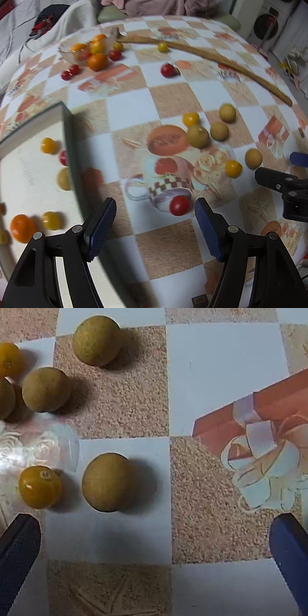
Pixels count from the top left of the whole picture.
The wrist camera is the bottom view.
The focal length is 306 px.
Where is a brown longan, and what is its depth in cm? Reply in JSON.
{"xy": [108, 481], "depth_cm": 13.0}
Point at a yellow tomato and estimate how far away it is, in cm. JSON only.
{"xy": [5, 359], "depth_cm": 15.6}
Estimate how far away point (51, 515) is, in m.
0.151
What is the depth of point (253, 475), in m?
0.144
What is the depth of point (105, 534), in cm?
14.6
